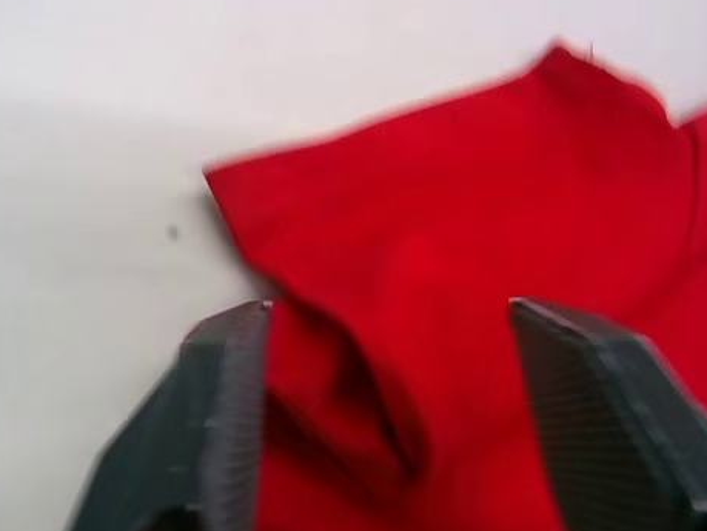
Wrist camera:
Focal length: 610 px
Given the surface at (350, 163) and the surface at (345, 447), the farther one from the lens is the surface at (350, 163).
The surface at (532, 145) appears at a camera distance of 6.8 inches.
The distance from the surface at (365, 117) to the surface at (604, 520) is 5.6 inches.
The depth of the surface at (333, 180) is 5.8 inches.
The surface at (626, 110) lies at roughly 7.2 inches from the camera.
The image puts the surface at (604, 520) at a depth of 2.8 inches.
Taking depth into account, the surface at (532, 145) and the surface at (345, 447) are 4.3 inches apart.
